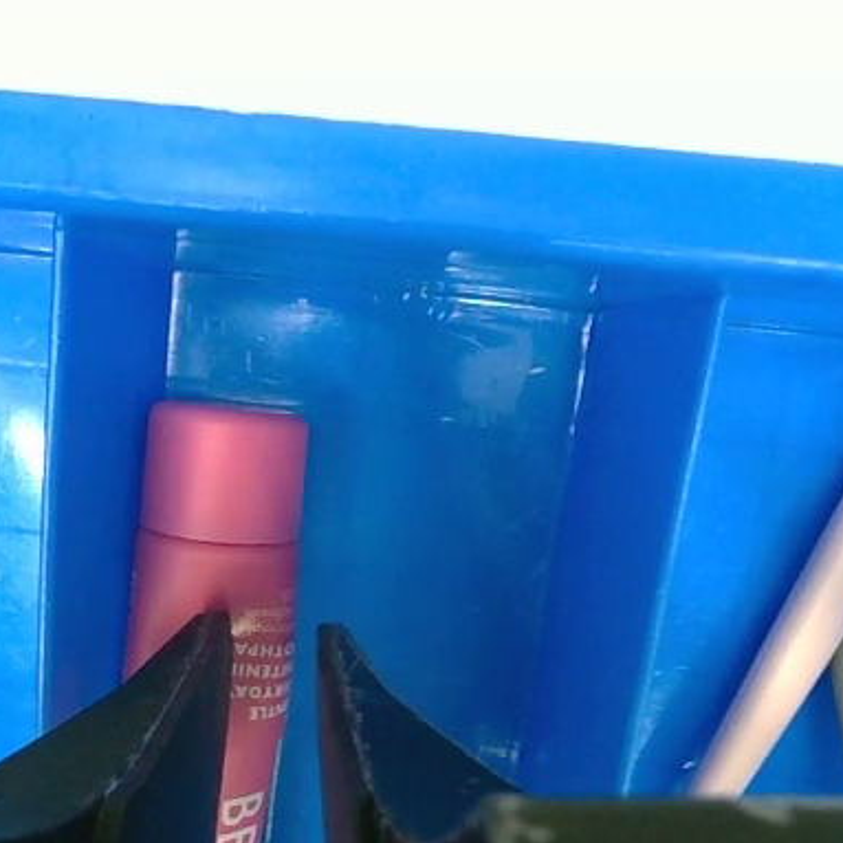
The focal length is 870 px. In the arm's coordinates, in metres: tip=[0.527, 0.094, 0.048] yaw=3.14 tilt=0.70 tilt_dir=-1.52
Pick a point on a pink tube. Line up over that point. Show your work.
Pink tube: at (223, 489)
Spot straight below the gripper: (270, 637)
Error right in the image ≈ -0.007 m
Error up in the image ≈ 0.027 m
Image right, in the arm's axes = (cos(yaw), sin(yaw)) = (cos(3.14), sin(3.14)) = (-1.000, 0.002)
Image up, in the arm's axes = (-sin(yaw), cos(yaw)) = (-0.002, -1.000)
Move = error right · image right + error up · image up = -0.007 · (-1.000, 0.002) + 0.027 · (-0.002, -1.000) = (0.007, -0.027) m
Goal = tip + move = (0.527, 0.094) + (0.007, -0.027) = (0.534, 0.067) m
Distance to move = √(0.007² + (-0.027)²) = 0.028 m
Lined up already (within 0.02 m)? 0.028 ≥ 0.02, so no
